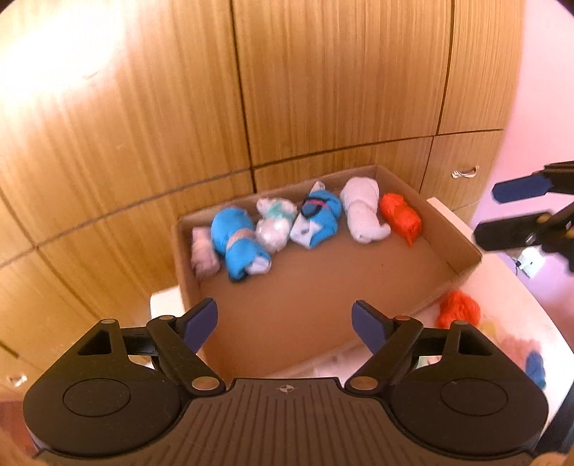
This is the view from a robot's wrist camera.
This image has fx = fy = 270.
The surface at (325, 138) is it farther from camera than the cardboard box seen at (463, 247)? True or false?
True
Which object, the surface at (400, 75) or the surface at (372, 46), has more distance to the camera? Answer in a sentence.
Seen from the camera, of the surface at (400, 75) and the surface at (372, 46) the further one is the surface at (400, 75).
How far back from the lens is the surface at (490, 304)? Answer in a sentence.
Measured from the camera, the surface at (490, 304) is 255 millimeters away.
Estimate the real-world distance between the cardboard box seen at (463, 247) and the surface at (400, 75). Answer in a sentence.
Between the cardboard box seen at (463, 247) and the surface at (400, 75), the distance is 245 millimeters.
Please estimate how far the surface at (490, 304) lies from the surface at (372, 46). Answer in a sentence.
A string stretched from the surface at (490, 304) to the surface at (372, 46) would measure 352 millimeters.
